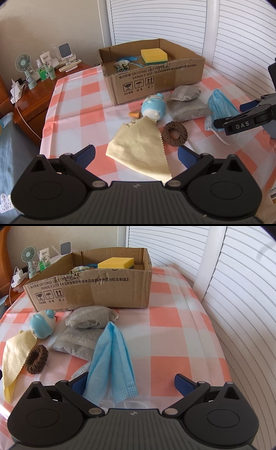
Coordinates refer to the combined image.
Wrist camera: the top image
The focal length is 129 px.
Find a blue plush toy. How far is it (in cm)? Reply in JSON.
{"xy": [153, 108], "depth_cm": 21.4}
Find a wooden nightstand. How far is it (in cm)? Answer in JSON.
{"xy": [34, 96], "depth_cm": 45.7}
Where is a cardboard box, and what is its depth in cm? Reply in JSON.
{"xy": [155, 81], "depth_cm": 26.5}
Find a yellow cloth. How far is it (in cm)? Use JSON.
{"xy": [140, 148], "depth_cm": 19.2}
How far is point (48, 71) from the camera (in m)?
0.51
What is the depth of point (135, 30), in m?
0.67
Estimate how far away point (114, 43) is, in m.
0.89
